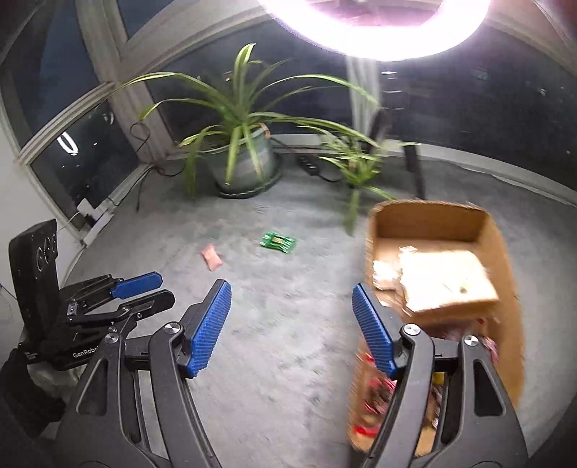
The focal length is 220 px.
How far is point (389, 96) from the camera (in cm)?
22.9
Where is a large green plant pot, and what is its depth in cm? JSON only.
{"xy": [245, 181], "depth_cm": 39.5}
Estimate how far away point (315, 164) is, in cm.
42.7
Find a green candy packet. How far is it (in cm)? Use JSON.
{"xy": [275, 241], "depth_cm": 32.5}
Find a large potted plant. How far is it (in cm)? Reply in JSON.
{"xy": [241, 161], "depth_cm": 36.2}
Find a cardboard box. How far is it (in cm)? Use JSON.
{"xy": [433, 226], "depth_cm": 24.9}
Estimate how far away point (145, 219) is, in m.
0.465
